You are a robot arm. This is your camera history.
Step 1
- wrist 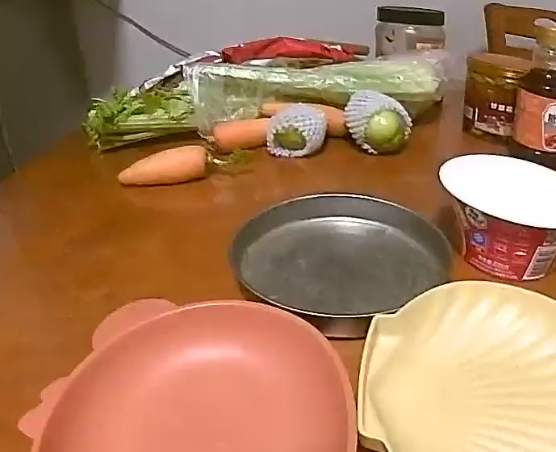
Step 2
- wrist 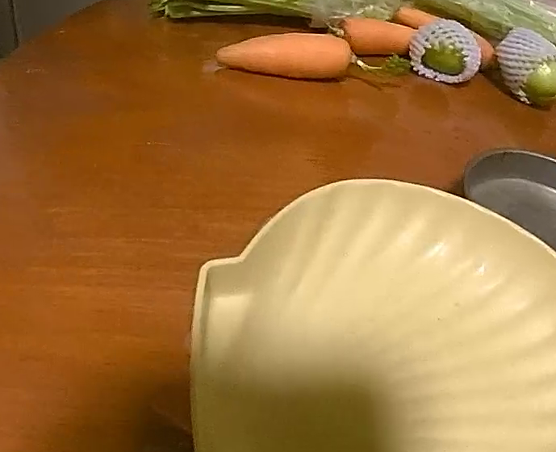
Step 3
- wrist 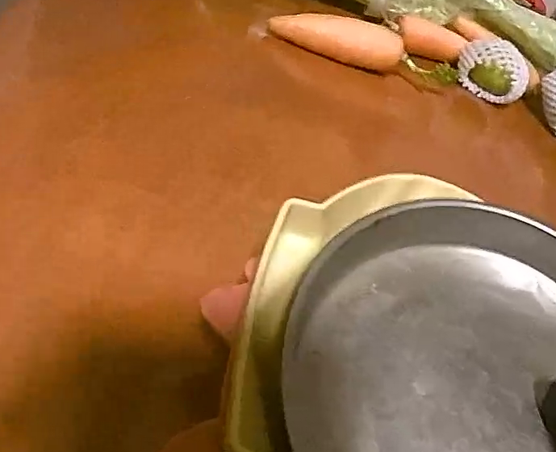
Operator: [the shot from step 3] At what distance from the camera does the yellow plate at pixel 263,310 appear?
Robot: 12.0 cm.
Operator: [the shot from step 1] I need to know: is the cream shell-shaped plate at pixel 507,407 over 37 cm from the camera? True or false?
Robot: False.
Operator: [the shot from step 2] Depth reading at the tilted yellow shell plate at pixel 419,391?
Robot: 13.7 cm.
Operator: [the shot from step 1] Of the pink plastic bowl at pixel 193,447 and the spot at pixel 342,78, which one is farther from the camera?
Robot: The spot at pixel 342,78.
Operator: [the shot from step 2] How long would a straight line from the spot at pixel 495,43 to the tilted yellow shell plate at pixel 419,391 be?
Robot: 37.9 cm.
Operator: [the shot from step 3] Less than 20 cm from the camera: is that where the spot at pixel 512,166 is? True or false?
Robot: False.
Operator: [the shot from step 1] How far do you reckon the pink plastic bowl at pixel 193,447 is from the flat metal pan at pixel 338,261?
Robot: 16.3 cm.
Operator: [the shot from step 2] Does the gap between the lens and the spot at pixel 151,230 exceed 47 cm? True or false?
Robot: False.
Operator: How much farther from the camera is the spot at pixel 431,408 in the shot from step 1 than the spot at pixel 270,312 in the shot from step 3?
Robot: 8.8 cm.
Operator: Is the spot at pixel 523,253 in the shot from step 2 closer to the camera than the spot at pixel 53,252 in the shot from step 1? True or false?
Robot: True.
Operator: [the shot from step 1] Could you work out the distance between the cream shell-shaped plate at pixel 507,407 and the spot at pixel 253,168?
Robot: 33.5 cm.
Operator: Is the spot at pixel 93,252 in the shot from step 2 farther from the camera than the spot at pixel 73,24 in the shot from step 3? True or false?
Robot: False.
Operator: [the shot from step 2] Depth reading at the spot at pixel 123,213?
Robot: 21.2 cm.
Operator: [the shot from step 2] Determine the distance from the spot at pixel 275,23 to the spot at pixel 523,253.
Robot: 35.0 cm.
